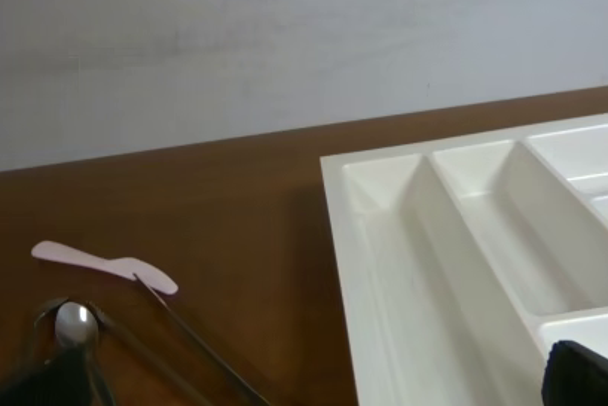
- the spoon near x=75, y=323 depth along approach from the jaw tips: 197 mm
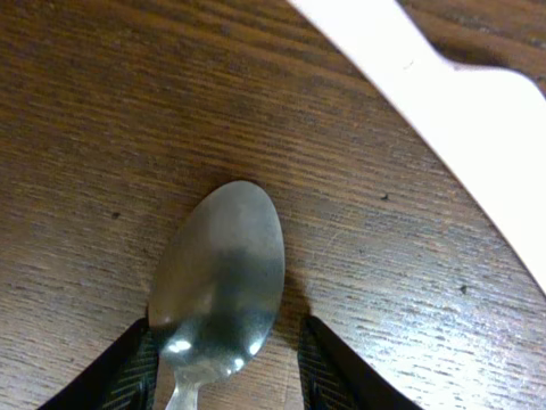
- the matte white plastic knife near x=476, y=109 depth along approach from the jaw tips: 8 mm
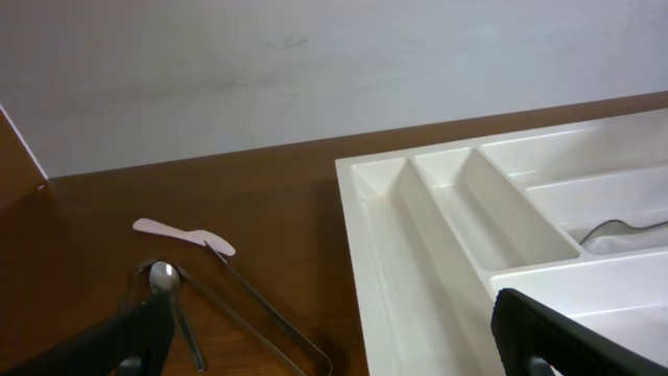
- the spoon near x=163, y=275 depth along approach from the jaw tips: 198 mm
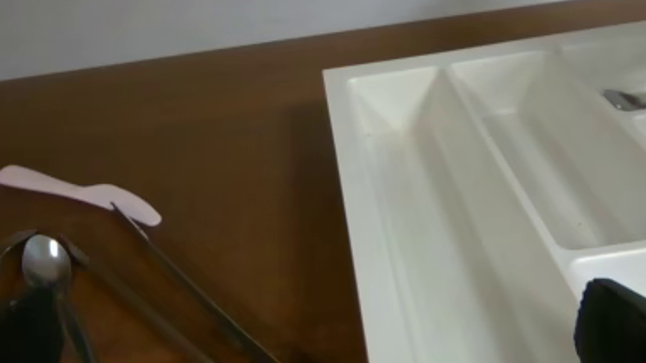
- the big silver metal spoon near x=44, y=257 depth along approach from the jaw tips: 198 mm
